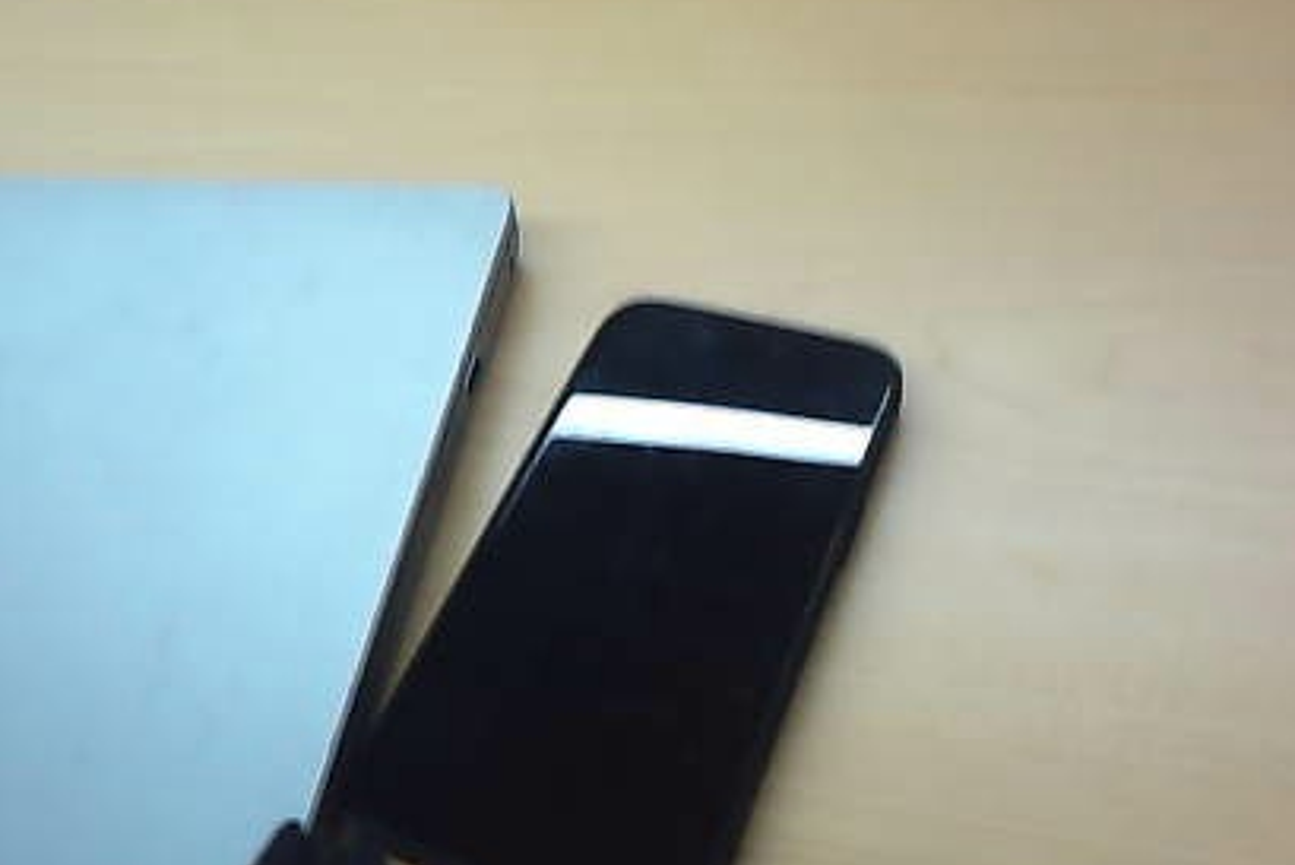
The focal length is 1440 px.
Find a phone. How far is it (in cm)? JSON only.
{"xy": [571, 736], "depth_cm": 30.3}
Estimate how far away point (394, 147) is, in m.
0.482
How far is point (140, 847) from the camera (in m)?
0.294
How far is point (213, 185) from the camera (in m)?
0.448
